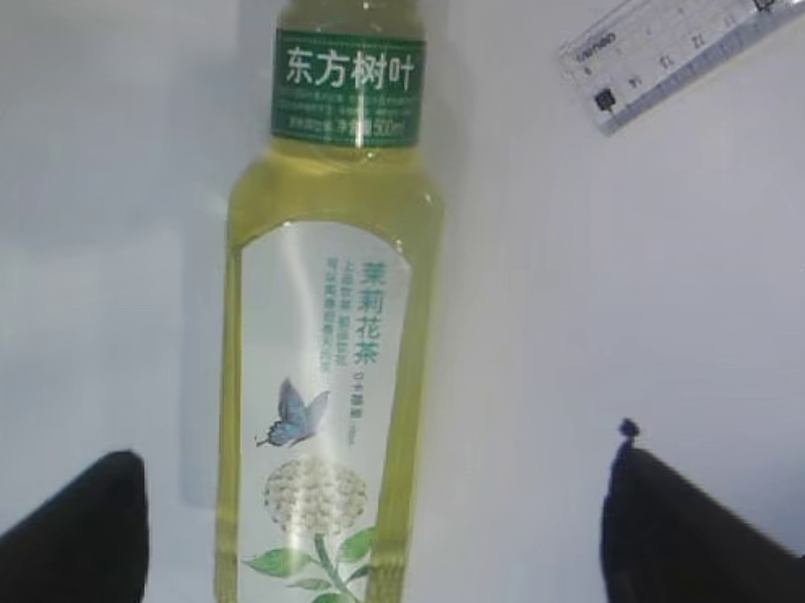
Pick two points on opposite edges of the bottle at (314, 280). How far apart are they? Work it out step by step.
Real span ≈ 5.4 cm
Endpoints: (227, 273), (431, 290)
Apparent span = √((431 − 227)² + (290 − 273)²) = 205 px
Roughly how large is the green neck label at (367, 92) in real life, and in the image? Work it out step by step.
Real span ≈ 3.8 cm
Endpoints: (275, 85), (420, 96)
Apparent span = √((420 − 275)² + (96 − 85)²) = 145 px
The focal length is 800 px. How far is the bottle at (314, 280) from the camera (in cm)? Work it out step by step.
Distance = focal length × real span ÷ apparent span = 800 × 5.4 ÷ 205 = 21.1 cm
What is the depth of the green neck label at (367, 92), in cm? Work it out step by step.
Distance = focal length × real span ÷ apparent span = 800 × 3.8 ÷ 145 = 21.0 cm
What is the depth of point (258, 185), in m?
0.211
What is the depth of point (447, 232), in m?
0.262
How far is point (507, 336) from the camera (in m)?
0.273
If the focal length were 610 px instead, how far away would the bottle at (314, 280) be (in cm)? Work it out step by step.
Distance = focal length × real span ÷ apparent span = 610 × 5.4 ÷ 205 = 16.1 cm
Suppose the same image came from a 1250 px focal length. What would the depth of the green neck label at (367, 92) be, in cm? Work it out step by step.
Distance = focal length × real span ÷ apparent span = 1250 × 3.8 ÷ 145 = 32.8 cm
